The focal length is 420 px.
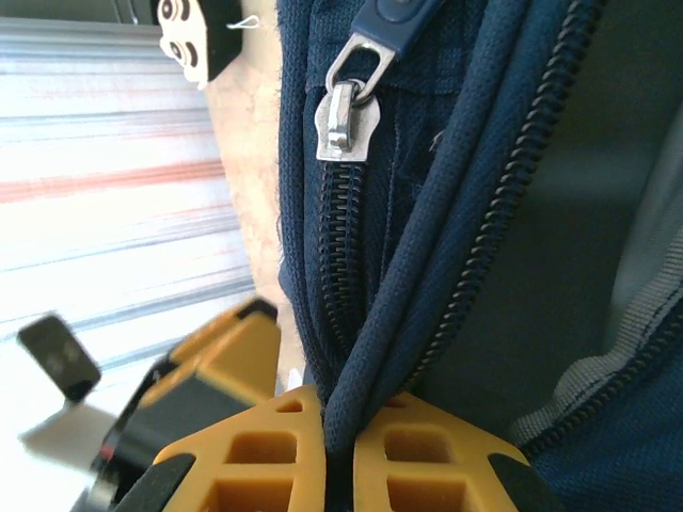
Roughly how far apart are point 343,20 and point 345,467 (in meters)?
0.077

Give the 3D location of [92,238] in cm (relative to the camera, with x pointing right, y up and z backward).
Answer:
(-41.4, 2.7, -68.1)

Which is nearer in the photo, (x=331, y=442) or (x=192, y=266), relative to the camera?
(x=331, y=442)

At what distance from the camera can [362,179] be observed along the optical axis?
7.7 cm

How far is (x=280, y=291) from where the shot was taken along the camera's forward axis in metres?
0.624

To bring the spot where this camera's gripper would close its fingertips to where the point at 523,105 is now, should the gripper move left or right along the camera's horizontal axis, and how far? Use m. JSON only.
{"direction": "right", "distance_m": 0.025}

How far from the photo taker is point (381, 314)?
0.066 meters

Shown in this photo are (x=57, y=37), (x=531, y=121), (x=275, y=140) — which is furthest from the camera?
(x=57, y=37)

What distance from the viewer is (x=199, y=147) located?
78.5 centimetres

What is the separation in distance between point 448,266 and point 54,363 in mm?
188

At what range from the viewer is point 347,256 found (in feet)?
0.266

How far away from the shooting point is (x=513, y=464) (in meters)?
0.061

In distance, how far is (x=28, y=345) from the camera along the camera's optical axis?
0.559ft

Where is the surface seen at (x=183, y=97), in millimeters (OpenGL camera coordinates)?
(-304, 299, -786)

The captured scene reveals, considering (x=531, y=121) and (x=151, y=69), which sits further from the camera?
(x=151, y=69)

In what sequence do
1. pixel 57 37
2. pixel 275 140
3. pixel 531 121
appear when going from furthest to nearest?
1. pixel 57 37
2. pixel 275 140
3. pixel 531 121

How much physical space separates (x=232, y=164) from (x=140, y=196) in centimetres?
17.8

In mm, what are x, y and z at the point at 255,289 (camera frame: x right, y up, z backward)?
(-153, -60, -724)

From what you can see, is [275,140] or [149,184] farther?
[149,184]

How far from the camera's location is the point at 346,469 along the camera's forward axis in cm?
6.8

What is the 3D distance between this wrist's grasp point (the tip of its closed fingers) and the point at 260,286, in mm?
619

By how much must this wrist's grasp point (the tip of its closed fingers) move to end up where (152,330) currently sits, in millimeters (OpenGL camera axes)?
(-324, -91, -605)

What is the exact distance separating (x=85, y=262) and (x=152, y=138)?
248mm

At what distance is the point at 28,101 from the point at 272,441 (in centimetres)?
82.9

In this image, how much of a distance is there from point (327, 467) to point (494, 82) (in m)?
0.063

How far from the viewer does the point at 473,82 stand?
6.1cm

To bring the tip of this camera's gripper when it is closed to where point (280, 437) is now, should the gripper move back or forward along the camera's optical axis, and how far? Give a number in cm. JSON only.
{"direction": "back", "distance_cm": 2.2}
